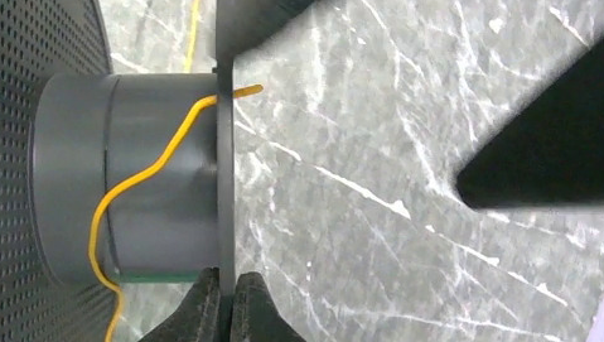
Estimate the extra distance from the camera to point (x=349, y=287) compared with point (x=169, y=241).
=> 263 mm
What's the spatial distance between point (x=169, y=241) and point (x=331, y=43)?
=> 276 mm
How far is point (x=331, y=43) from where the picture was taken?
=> 418 mm
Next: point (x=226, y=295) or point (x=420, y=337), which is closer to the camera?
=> Point (x=226, y=295)
